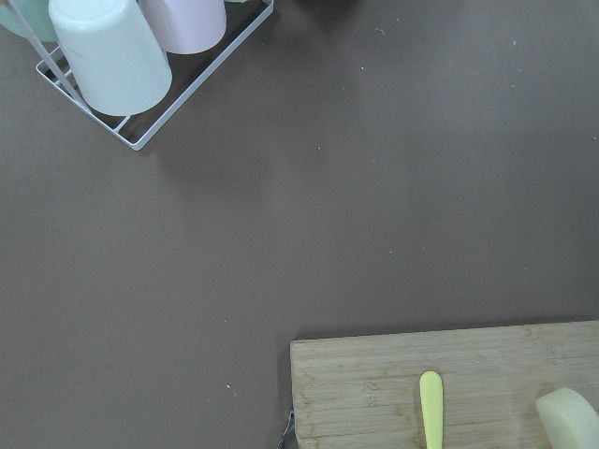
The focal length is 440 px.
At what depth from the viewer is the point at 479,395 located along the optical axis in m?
0.415

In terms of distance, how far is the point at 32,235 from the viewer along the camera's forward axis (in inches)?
16.34

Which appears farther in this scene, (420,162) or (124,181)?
(420,162)

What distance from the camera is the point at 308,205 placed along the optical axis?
453 mm

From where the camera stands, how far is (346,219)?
1.492 feet

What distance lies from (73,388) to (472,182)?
448 mm

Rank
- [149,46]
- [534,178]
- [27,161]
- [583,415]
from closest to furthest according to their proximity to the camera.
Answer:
[149,46], [583,415], [27,161], [534,178]

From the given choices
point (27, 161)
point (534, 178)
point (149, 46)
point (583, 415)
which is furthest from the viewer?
point (534, 178)

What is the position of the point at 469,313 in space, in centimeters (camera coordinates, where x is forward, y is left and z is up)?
(44.8, -17.4, -8.9)

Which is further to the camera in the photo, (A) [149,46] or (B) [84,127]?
(B) [84,127]

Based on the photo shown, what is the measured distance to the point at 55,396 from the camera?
387 millimetres

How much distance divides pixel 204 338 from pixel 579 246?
41.3 centimetres

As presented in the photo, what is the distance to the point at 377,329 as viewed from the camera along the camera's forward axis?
43.3 cm

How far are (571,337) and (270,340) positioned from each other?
11.94 inches

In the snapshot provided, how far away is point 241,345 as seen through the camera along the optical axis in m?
0.415

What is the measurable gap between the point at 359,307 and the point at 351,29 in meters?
0.317

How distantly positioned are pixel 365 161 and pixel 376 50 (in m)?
0.137

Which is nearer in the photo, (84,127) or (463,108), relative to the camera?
(84,127)

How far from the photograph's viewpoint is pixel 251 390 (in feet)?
1.337

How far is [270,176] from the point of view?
0.456 metres

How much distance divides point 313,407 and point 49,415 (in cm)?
23.4

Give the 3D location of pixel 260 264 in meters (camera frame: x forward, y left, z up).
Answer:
(0.434, 0.039, -0.037)

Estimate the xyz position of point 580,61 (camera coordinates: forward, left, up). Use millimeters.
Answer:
(533, -346, 205)
